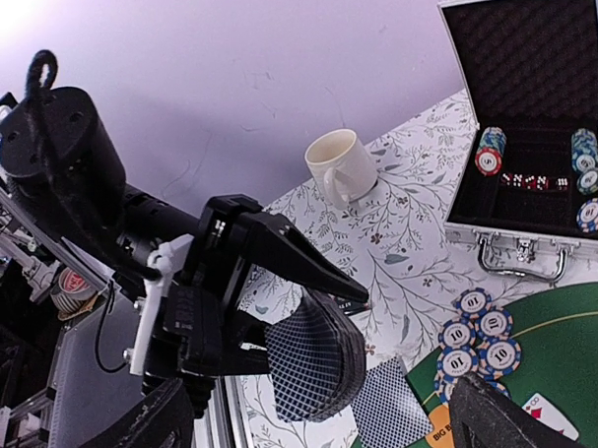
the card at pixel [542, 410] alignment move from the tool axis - 195 mm to the right, 150 mm down
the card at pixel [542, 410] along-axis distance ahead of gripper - 64 mm
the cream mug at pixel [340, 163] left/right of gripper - Right
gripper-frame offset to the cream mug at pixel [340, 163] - 36 mm to the right, 39 mm down, 421 mm forward
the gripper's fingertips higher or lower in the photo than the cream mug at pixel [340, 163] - Lower
